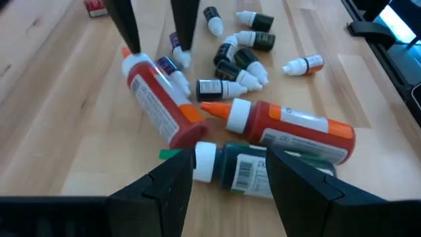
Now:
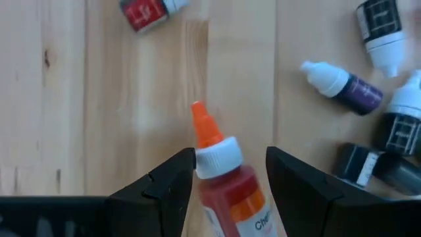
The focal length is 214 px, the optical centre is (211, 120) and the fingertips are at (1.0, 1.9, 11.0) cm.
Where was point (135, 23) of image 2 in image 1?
[88, 8]
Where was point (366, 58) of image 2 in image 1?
[209, 32]
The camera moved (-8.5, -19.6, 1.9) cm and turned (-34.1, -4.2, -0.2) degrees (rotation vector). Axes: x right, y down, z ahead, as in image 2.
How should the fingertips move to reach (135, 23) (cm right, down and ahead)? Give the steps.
In image 1: (88, 8)
Lens distortion: small
With the camera's turn undone = (88, 8) rotated by (34.1, 4.2, 0.2) degrees = (19, -257)
Parallax in y = -257 - 23 = -280 px
Pixels from centre = -257 - 120 = -377 px
Depth = (focal length * move down - pixels from centre * move ahead) / parallax = (214 * (-19.6) - (-377) * 1.9) / (-280) = (-4194.4 - (-716.3)) / (-280) = -3478.1 / (-280) = 12.4 cm
Right of the camera = (x - centre x) * depth / focal length = (135 - 211) * 12.4 / 214 = -4.4 cm
Down from the camera = (y - centre y) * depth / focal length = (23 - 120) * 12.4 / 214 = -5.6 cm
From the fingertips = (right, down, depth) - fingertips = (-4.4, -5.6, 12.4) - (1.0, 1.9, 11.0) = (-5.4, -7.5, 1.4) cm
Between the fingers? no
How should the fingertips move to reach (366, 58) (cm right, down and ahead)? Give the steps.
In image 1: (209, 32)
Lens distortion: small
With the camera's turn undone = (209, 32) rotated by (34.1, 4.2, 0.2) degrees = (230, -204)
Parallax in y = -204 - 58 = -262 px
Pixels from centre = -204 - 120 = -324 px
Depth = (focal length * move down - pixels from centre * move ahead) / parallax = (214 * (-19.6) - (-324) * 1.9) / (-262) = (-4194.4 - (-615.6)) / (-262) = -3578.8 / (-262) = 13.7 cm
Right of the camera ≈ 10.1 cm
Down from the camera ≈ -4.0 cm
From the fingertips = (right, down, depth) - fingertips = (10.1, -4.0, 13.7) - (1.0, 1.9, 11.0) = (9.1, -5.9, 2.7) cm
Between the fingers? no
